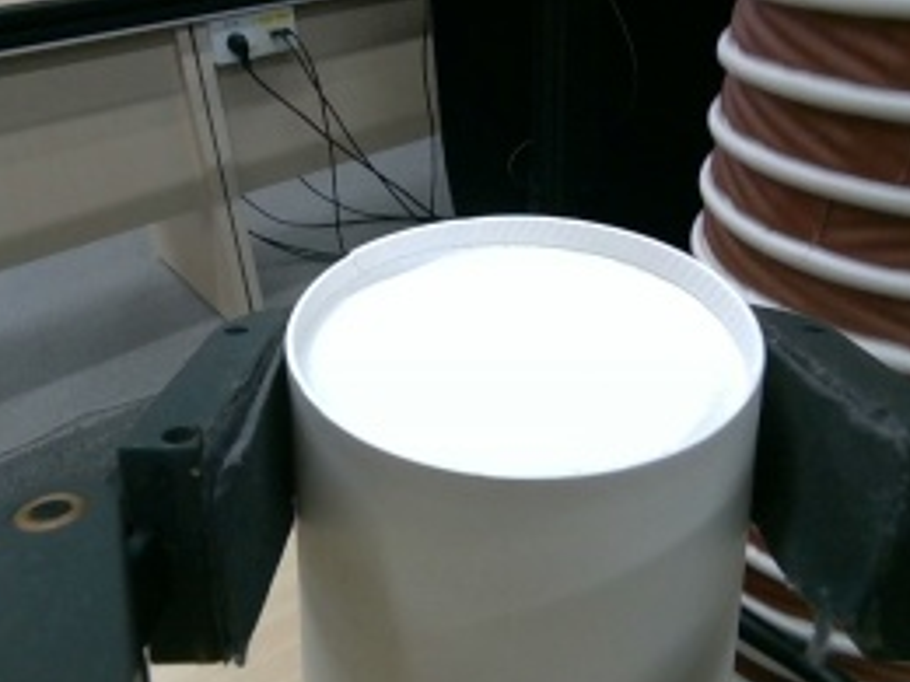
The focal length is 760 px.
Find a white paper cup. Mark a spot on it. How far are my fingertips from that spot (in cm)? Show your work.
Where the fingertips would meet: at (519, 355), depth ≈ 11.4 cm
White paper cup: at (523, 351), depth ≈ 9.1 cm
Forward = object depth - fingertip depth = 9.1 - 11.4 = -2.3 cm
Right of the fingertips ≈ -0.1 cm
Down from the fingertips ≈ -0.2 cm
Total distance = √(forward² + right² + down²) = √((-2.3)² + (-0.1)² + (-0.2)²) = 2.3 cm
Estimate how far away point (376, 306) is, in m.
0.099
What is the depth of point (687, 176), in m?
1.334
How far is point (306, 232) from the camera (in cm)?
197.2
